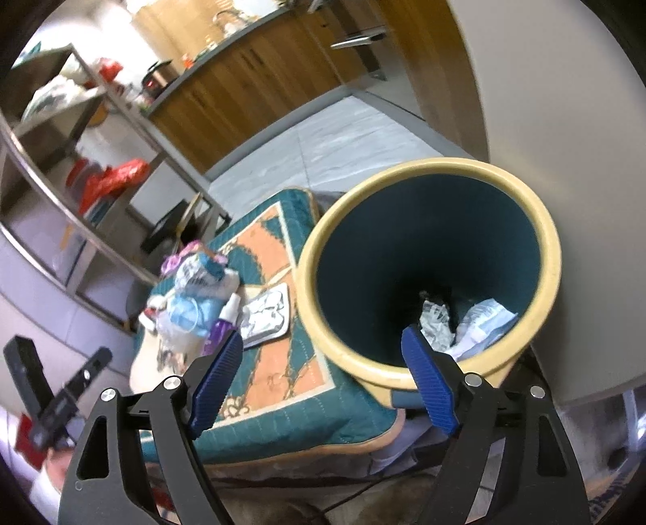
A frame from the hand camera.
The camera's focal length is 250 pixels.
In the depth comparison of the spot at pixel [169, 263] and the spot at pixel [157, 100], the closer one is the spot at pixel [169, 263].
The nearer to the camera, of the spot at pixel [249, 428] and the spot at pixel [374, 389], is the spot at pixel [374, 389].
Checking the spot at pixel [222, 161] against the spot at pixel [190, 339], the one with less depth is the spot at pixel [190, 339].
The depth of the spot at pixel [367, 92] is 974 mm.
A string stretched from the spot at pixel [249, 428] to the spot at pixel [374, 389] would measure 153 mm.
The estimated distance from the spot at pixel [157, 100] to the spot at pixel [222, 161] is 707 mm.
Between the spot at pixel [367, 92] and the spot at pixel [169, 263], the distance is 1148 mm.
